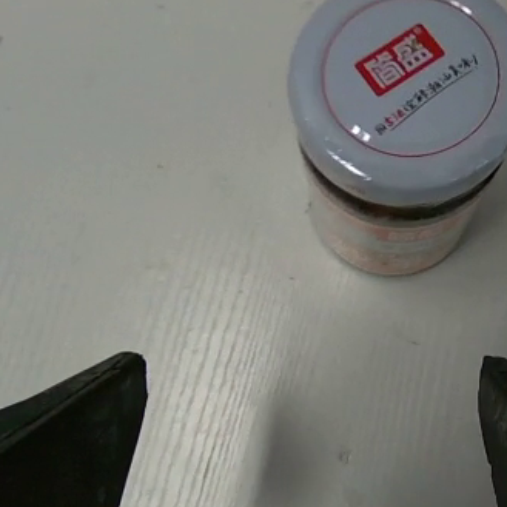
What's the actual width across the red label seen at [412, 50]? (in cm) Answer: 1.0cm
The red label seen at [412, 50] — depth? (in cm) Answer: 15.0cm
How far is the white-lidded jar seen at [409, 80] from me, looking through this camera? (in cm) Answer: 14.9cm
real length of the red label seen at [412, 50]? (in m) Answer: 0.020m
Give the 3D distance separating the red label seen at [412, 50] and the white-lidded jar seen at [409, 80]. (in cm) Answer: 0.8cm
